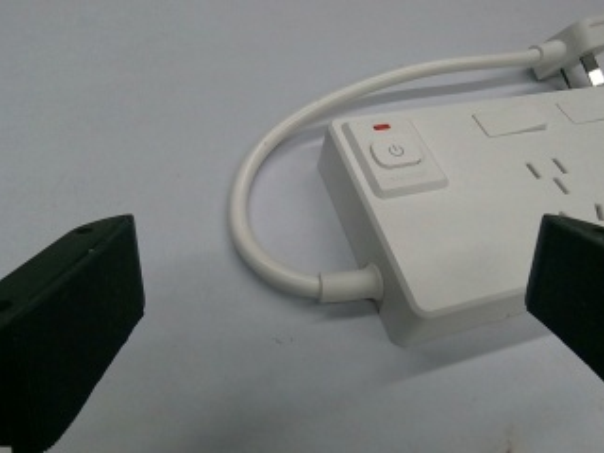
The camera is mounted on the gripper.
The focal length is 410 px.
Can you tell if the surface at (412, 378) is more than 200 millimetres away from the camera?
no
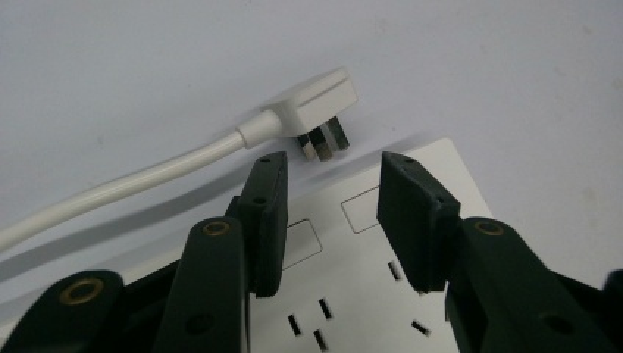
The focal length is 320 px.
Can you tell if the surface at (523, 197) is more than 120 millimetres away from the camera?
yes
